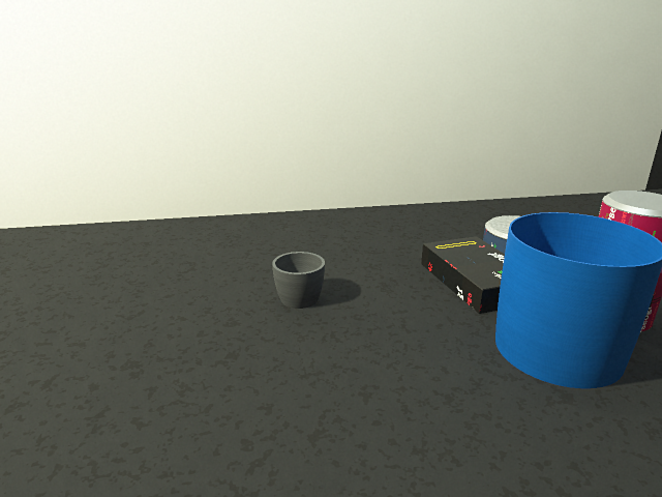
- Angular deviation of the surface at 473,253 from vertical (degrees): 90
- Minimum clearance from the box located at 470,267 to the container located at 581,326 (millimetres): 18
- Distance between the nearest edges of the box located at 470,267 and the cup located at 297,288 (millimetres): 136
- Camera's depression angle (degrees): 24
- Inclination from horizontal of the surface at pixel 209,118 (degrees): 90
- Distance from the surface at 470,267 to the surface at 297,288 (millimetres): 187
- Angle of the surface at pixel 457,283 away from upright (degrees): 0
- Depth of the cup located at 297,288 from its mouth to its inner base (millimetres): 40
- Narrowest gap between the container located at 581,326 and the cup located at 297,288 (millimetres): 168
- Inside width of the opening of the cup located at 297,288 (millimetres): 47
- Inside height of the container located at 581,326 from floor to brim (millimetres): 104
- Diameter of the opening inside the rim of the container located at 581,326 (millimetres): 110
